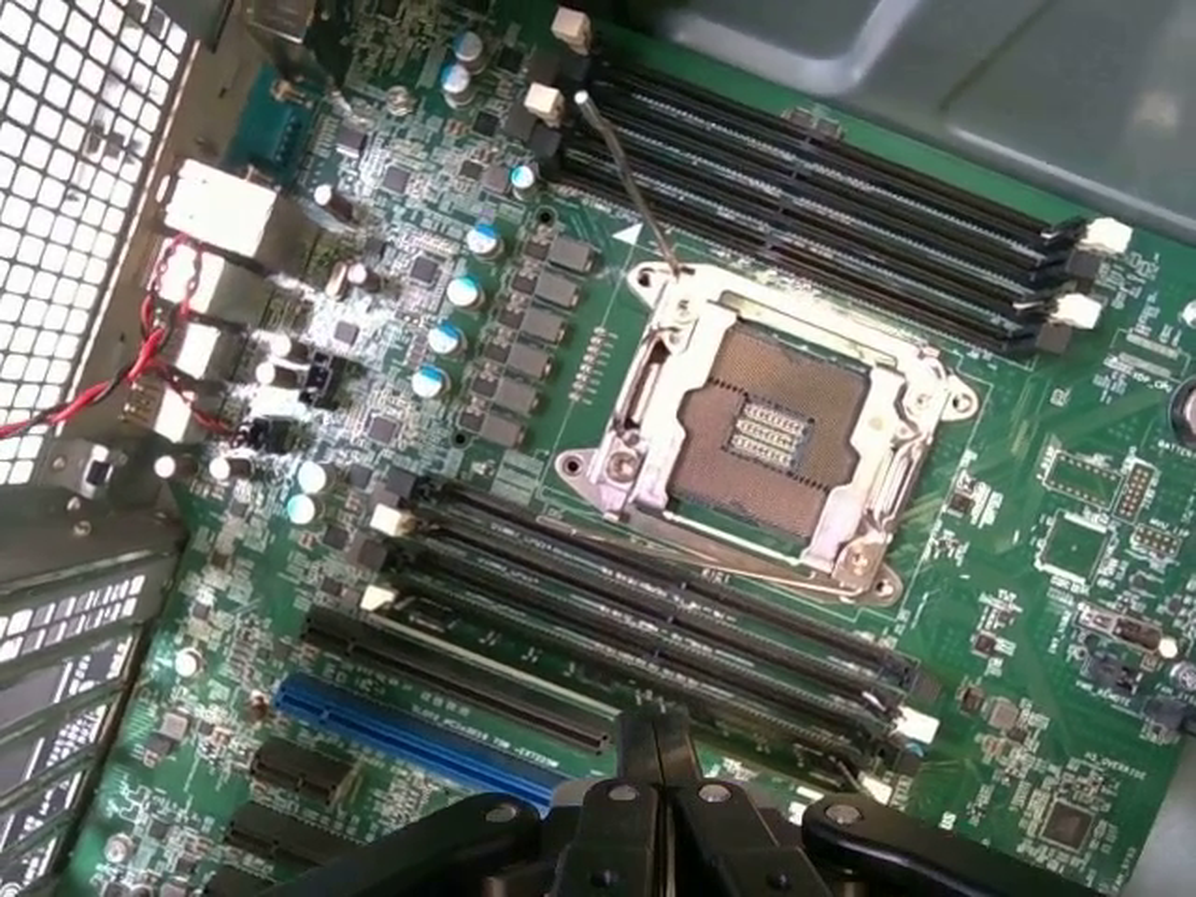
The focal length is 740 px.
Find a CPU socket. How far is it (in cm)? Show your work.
Position in the image: (778, 419)
Edges: (626, 381), (911, 494)
Size in the image = sqrt((911 - 626)^2 + (494 - 381)^2) = 307 px
Physical size: about 8.4 cm
Distance from the camera = focal length * physical size / size in the image = 740 * 8.4 / 307 = 20.2 cm
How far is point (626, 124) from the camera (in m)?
0.20
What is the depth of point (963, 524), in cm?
20.6
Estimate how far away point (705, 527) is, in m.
0.20
